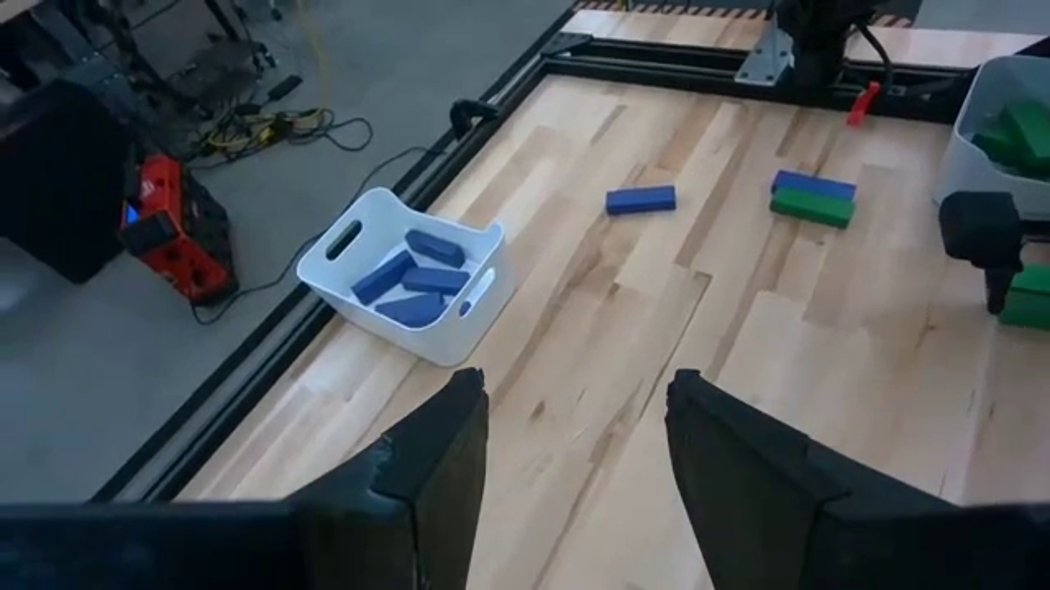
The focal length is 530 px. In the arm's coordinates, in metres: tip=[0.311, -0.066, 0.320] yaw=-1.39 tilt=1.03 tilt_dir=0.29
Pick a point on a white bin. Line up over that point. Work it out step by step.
White bin: pixel (443, 343)
Spot straight below the gripper: below the image
Error right in the image ≈ -0.145 m
Error up in the image ≈ 0.219 m
Image right, in the arm's axes = (cos(yaw), sin(yaw)) = (cos(-1.39), sin(-1.39)) = (0.180, -0.984)
Image up, in the arm's axes = (-sin(yaw), cos(yaw)) = (0.984, 0.180)
Move = error right * image right + error up * image up = -0.145 * (0.180, -0.984) + 0.219 * (0.984, 0.180) = (0.189, 0.182) m
Target = tip + move = (0.311, -0.066) + (0.189, 0.182) = (0.500, 0.116) m
Distance to move = sqrt(0.189^2 + 0.182^2) = 0.262 m
Lined up to begin with (within 0.02 m)? 0.262 >= 0.02, so no
